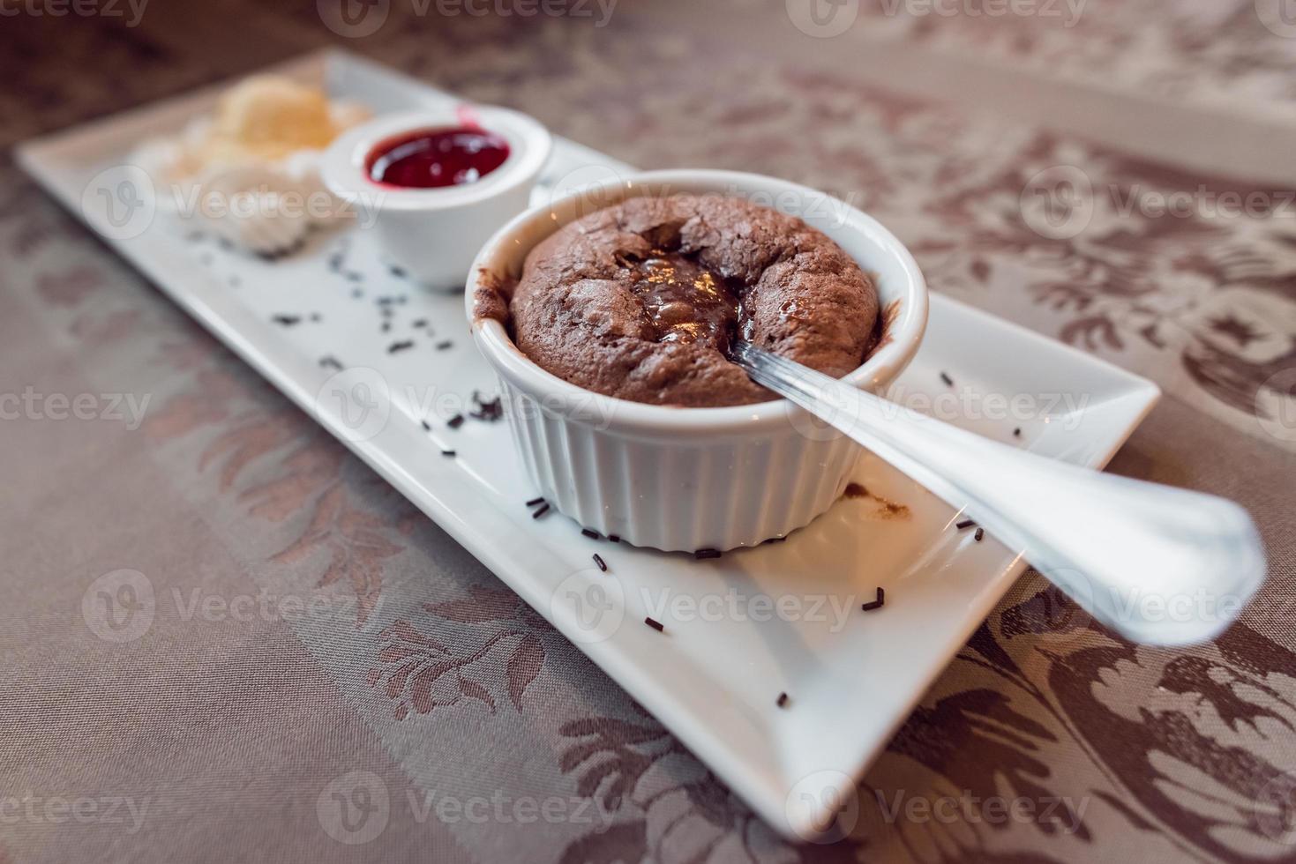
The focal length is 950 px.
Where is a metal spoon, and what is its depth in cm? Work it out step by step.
Pixel: (1056, 512)
Endpoints: (730, 356), (1243, 601)
Size in the image = sqrt((1243 - 730)**2 + (601 - 356)**2) = 569 px
Physical size ~ 9.2 cm
Depth = focal length * physical size / size in the image = 950 * 9.2 / 569 = 15.4 cm
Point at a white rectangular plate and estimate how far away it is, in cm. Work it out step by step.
Pixel: (688, 596)
Endpoints: (19, 153), (969, 635)
Size in the image = sqrt((969 - 19)**2 + (635 - 153)**2) = 1065 px
Physical size ~ 23.8 cm
Depth = focal length * physical size / size in the image = 950 * 23.8 / 1065 = 21.2 cm
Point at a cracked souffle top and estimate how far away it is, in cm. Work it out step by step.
Pixel: (685, 300)
Endpoints: (478, 303), (875, 295)
Size in the image = sqrt((875 - 478)**2 + (303 - 295)**2) = 397 px
Physical size ~ 8.7 cm
Depth = focal length * physical size / size in the image = 950 * 8.7 / 397 = 20.8 cm
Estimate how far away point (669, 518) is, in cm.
19.9
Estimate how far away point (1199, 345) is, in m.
0.27
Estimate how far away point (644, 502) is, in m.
0.20
